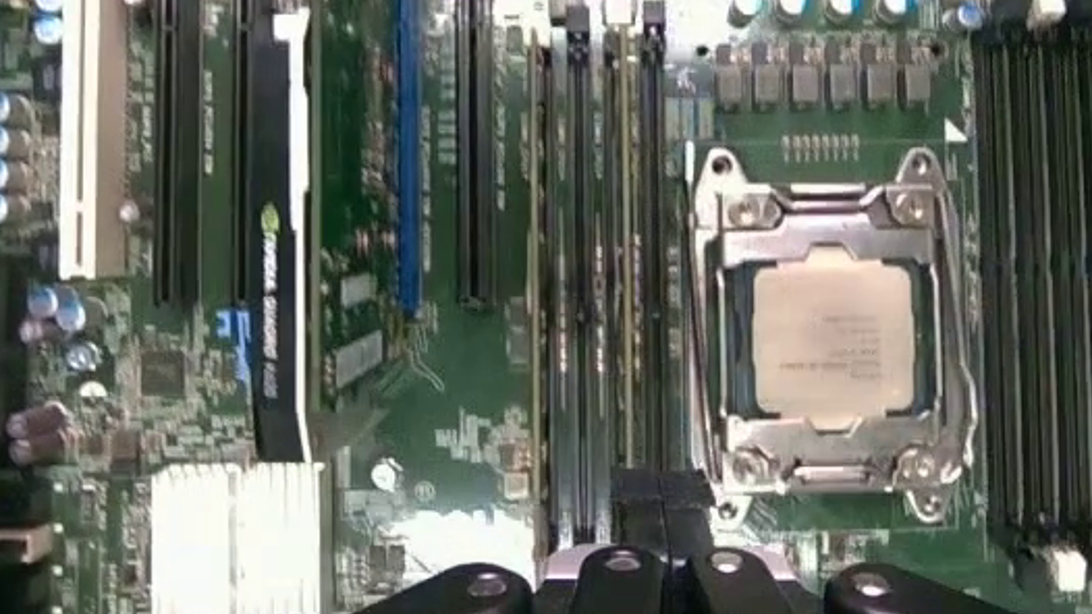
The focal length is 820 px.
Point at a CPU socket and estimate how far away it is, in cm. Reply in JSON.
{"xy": [829, 372], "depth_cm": 21.9}
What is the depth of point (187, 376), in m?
0.22
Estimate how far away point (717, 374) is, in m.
0.22
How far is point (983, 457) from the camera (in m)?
0.22
